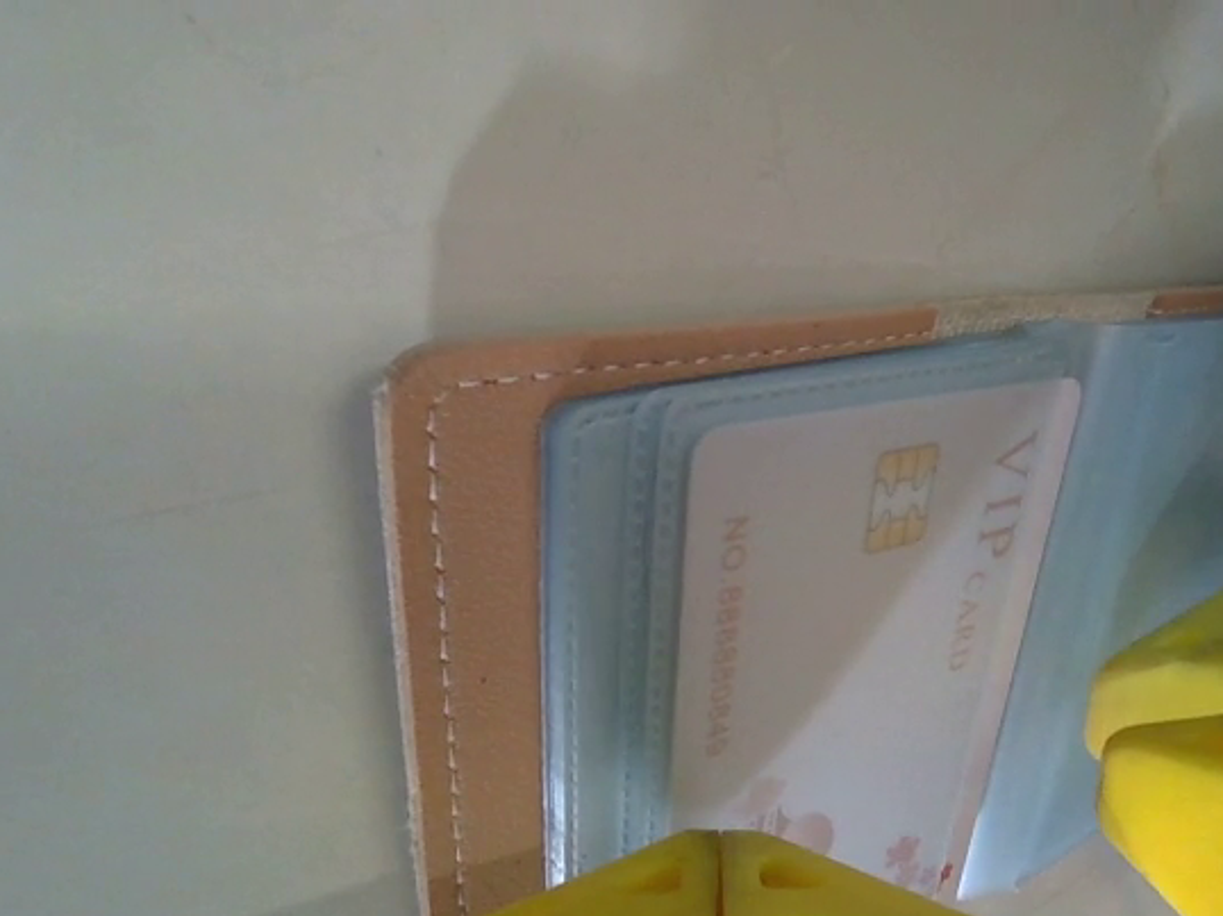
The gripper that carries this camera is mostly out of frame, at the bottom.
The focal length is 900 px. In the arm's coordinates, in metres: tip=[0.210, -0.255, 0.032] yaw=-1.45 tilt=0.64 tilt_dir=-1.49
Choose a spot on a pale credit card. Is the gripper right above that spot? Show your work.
Pale credit card: at (853, 614)
Where the gripper would land: (682, 837)
Gap right in the image ≈ 0.024 m
Gap up in the image ≈ 0.021 m
Image right, in the arm's axes = (cos(yaw), sin(yaw)) = (cos(-1.45), sin(-1.45)) = (0.121, -0.993)
Image up, in the arm's axes = (-sin(yaw), cos(yaw)) = (0.993, 0.121)
Move = gap right × image right + gap up × image up = 0.024 × (0.121, -0.993) + 0.021 × (0.993, 0.121) = (0.024, -0.021) m
Goal = tip + move = (0.210, -0.255) + (0.024, -0.021) = (0.234, -0.276) m
Length of the move = √(0.024² + (-0.021)²) = 0.032 m
Lined up (within 0.02 m)? 0.032 ≥ 0.02, so no
